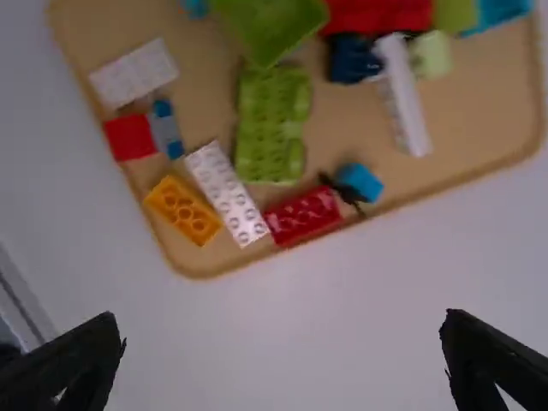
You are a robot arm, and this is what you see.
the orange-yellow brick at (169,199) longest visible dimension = 64 mm
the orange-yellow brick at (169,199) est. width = 34 mm
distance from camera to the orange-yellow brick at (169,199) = 284 mm
